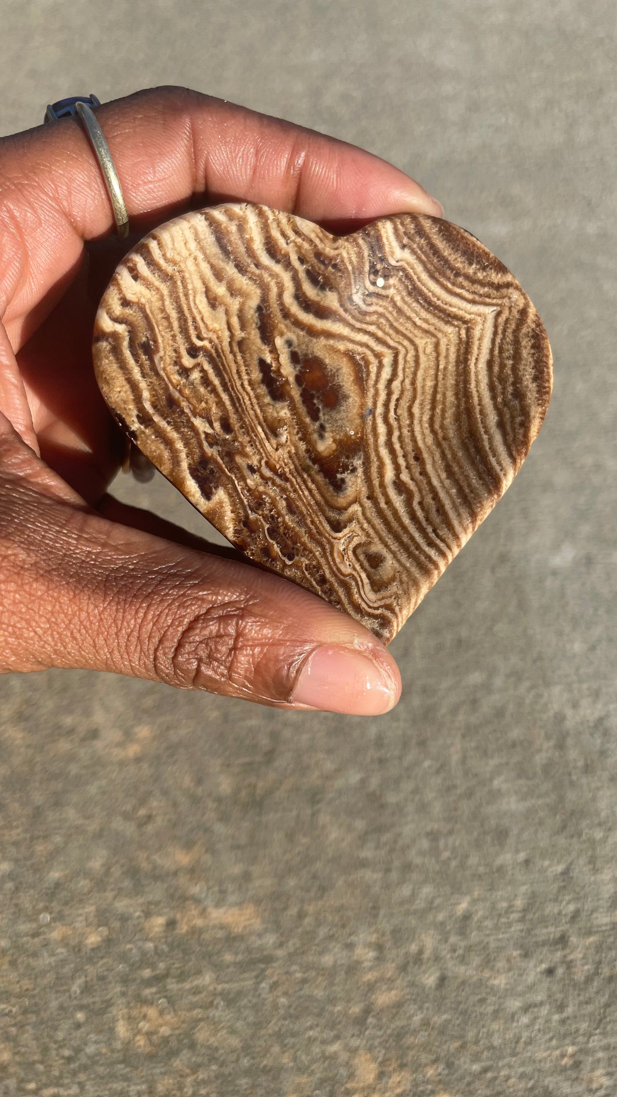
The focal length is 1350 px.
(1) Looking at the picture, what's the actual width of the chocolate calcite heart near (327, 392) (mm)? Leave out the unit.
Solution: 64
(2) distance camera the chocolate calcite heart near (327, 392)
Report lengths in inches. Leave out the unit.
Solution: 7.6
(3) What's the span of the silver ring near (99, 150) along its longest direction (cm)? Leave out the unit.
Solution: 2.4
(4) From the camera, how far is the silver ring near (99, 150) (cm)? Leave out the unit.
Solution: 21.1
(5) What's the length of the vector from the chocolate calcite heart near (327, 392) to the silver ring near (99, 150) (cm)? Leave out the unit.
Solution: 5.6
